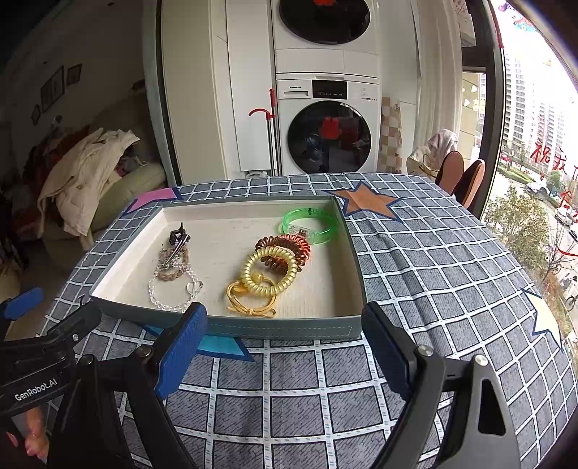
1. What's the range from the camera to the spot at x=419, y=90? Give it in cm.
99.2 cm
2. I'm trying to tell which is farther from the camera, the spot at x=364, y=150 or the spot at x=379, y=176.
the spot at x=364, y=150
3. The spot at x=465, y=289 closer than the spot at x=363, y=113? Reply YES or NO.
YES
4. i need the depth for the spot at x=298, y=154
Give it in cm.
123.7 cm
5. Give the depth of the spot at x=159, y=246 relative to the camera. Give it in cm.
29.8 cm
